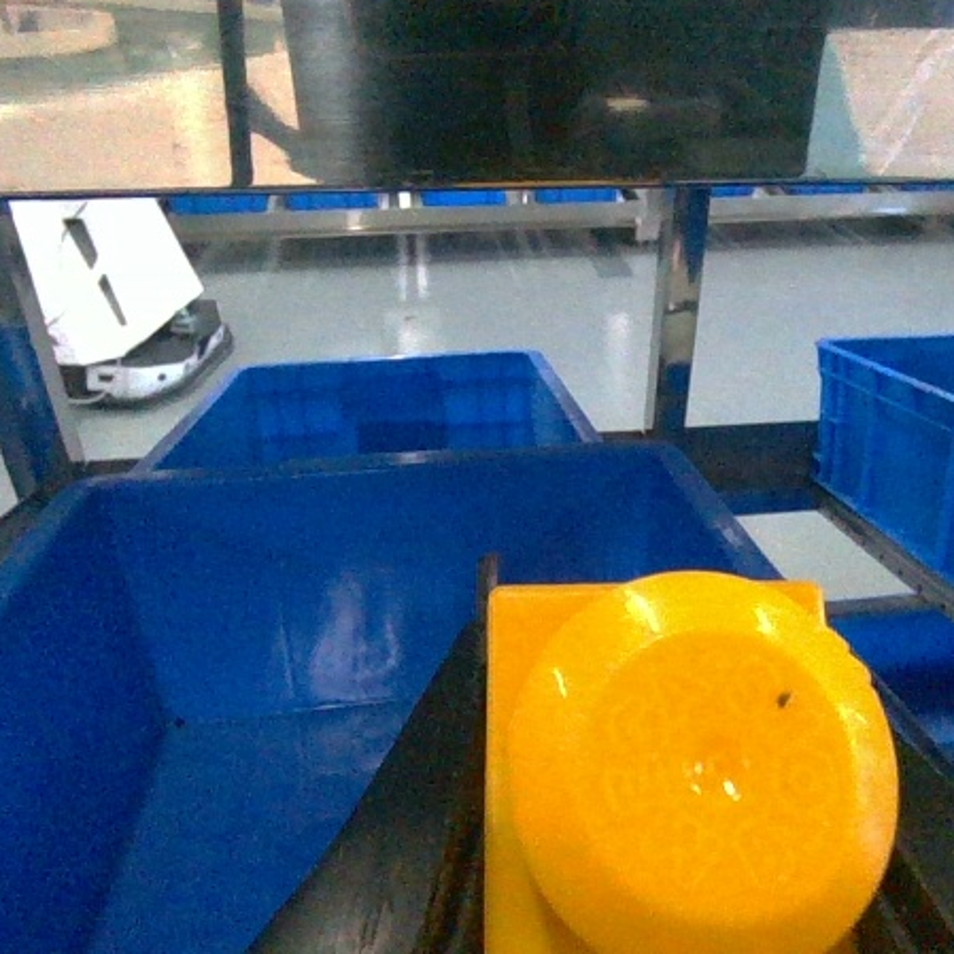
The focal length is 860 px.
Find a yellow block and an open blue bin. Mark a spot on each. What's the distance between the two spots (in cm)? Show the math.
Yellow block: pixel (700, 774), depth: about 6.3 cm
Open blue bin: pixel (168, 636), depth: about 54.6 cm
Gap across the image: about 27.0 cm
Depth gap = 54.6 - 6.3 = 48.3 cm
Total distance = sqrt(gap across the image^2 + depth gap^2) = sqrt(27.0^2 + 48.3^2) = 55.3 cm
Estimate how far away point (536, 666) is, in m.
0.070
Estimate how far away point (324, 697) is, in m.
0.578
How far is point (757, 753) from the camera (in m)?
0.061
